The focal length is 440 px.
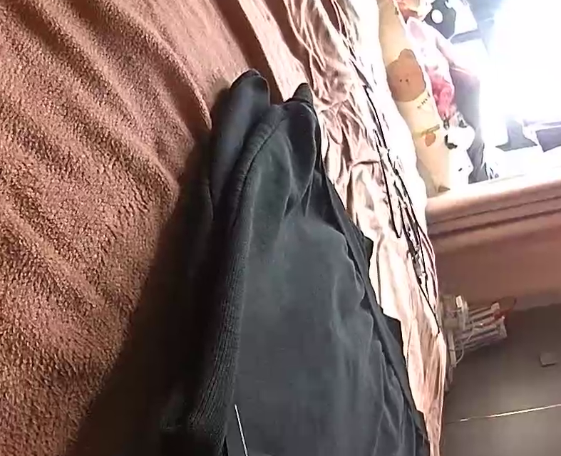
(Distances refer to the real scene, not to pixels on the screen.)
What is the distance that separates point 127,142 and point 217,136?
0.215 ft

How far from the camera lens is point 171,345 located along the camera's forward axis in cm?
15.5

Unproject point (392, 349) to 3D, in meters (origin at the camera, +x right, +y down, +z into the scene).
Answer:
(0.132, 0.133, 0.480)

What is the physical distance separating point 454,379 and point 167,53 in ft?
6.773

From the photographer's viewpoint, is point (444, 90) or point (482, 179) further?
point (482, 179)

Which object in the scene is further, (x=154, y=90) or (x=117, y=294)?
(x=154, y=90)

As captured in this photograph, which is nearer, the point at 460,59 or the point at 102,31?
the point at 102,31

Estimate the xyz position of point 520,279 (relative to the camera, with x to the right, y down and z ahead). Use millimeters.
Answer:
(1199, 196, 1940)

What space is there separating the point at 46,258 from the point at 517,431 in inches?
78.88

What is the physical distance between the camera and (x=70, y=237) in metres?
0.123

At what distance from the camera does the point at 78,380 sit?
0.110 meters

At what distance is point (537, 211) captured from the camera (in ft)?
5.632

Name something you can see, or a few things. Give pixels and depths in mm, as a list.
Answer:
- black garment (291, 272): 246 mm
- bear-print pillow (410, 92): 1677 mm

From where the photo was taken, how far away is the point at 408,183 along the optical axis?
1.183 meters

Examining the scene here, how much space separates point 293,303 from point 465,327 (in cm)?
186.5

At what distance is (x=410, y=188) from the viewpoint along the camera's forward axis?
3.921 ft

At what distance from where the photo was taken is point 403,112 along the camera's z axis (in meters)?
1.716

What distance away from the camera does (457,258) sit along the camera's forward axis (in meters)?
1.923
